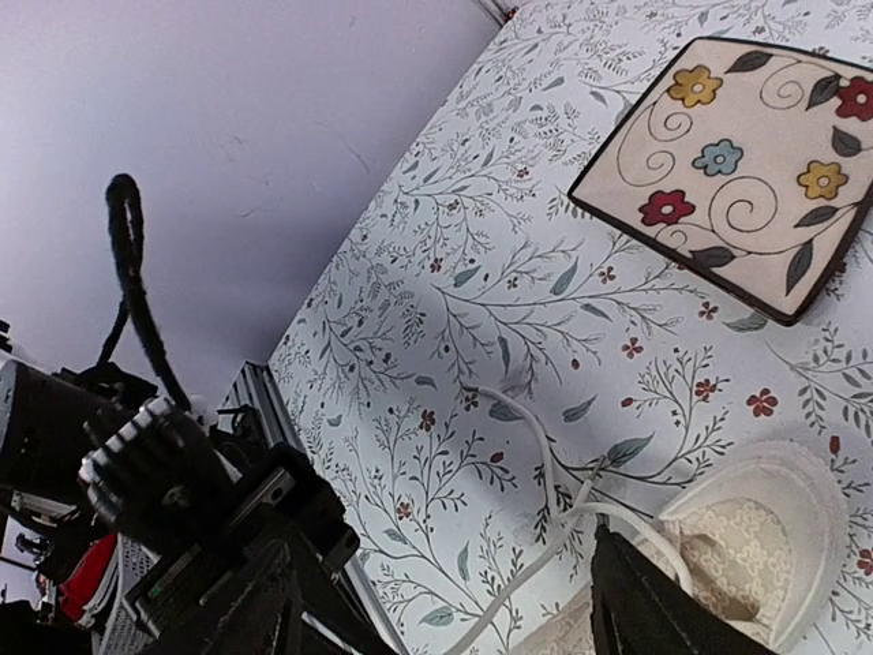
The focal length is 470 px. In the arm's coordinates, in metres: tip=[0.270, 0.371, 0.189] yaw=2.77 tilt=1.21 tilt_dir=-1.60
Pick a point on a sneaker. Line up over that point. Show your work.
Sneaker: pixel (756, 532)
Going straight down, the gripper lands at: (672, 570)
Offset right in the image ≈ 0.052 m
Offset up in the image ≈ 0.003 m
Image right, in the arm's axes = (cos(yaw), sin(yaw)) = (cos(2.77), sin(2.77)) = (-0.932, 0.363)
Image up, in the arm's axes = (-sin(yaw), cos(yaw)) = (-0.363, -0.932)
Move = offset right · image right + offset up · image up = 0.052 · (-0.932, 0.363) + 0.003 · (-0.363, -0.932) = (-0.050, 0.016) m
New position = tip + move = (0.270, 0.371) + (-0.050, 0.016) = (0.220, 0.387) m
Length of the move = √((-0.050)² + 0.016²) = 0.052 m
Already lined up (within 0.02 m)? 0.052 ≥ 0.02, so no
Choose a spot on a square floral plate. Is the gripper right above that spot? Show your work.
Square floral plate: pixel (734, 169)
Going straight down, the gripper lands at: (672, 570)
Offset right in the image ≈ 0.123 m
Offset up in the image ≈ 0.223 m
Image right, in the arm's axes = (cos(yaw), sin(yaw)) = (cos(2.77), sin(2.77)) = (-0.932, 0.363)
Image up, in the arm's axes = (-sin(yaw), cos(yaw)) = (-0.363, -0.932)
Move = offset right · image right + offset up · image up = 0.123 · (-0.932, 0.363) + 0.223 · (-0.363, -0.932) = (-0.196, -0.163) m
New position = tip + move = (0.270, 0.371) + (-0.196, -0.163) = (0.074, 0.208) m
Length of the move = √((-0.196)² + (-0.163)²) = 0.255 m
Lined up (within 0.02 m)? 0.255 ≥ 0.02, so no
